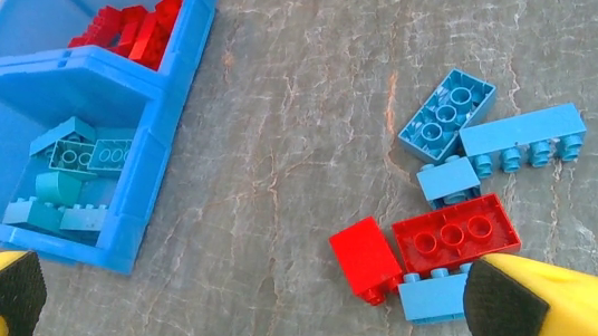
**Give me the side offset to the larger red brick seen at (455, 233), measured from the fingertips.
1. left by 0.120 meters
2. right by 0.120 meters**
2

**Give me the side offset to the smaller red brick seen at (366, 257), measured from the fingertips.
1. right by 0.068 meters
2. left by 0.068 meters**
1

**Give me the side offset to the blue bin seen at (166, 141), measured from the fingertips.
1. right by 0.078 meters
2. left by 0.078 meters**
2

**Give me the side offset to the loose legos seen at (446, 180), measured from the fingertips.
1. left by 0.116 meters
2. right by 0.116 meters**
2

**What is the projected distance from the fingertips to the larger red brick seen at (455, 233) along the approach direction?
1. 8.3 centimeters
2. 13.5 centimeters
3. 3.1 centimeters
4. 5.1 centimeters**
2

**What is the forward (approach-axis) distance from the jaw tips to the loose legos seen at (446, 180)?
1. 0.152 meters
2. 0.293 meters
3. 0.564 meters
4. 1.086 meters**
1

